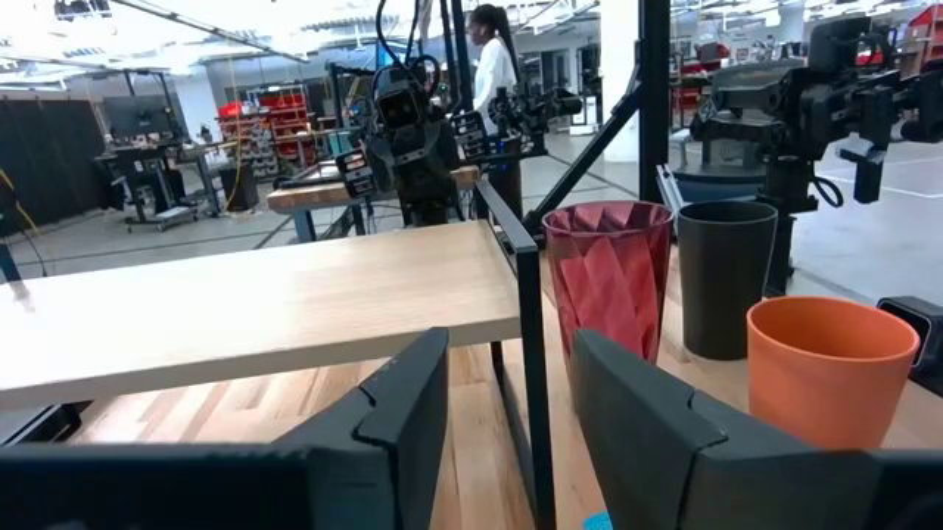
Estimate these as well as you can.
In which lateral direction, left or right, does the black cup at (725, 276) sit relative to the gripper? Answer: The black cup at (725, 276) is positioned to the gripper's right.
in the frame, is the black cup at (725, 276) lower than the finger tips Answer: No.
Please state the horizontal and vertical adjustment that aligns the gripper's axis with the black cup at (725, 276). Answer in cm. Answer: To line the gripper up with the black cup at (725, 276) in its own frame, it should move 20 cm to the right and 8 cm down.
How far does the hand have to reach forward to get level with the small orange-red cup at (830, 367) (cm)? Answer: Ignoring sideways offset, the small orange-red cup at (830, 367) is ahead of the fingertips along the approach axis by 12 cm.
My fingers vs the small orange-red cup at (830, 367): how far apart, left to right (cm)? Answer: In the left-right direction, the small orange-red cup at (830, 367) is displaced from the claw by 17 cm to the right.
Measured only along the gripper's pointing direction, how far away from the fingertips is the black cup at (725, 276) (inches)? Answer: The forward offset of the black cup at (725, 276) from the gripper's fingertips along the approach axis is 11 in.
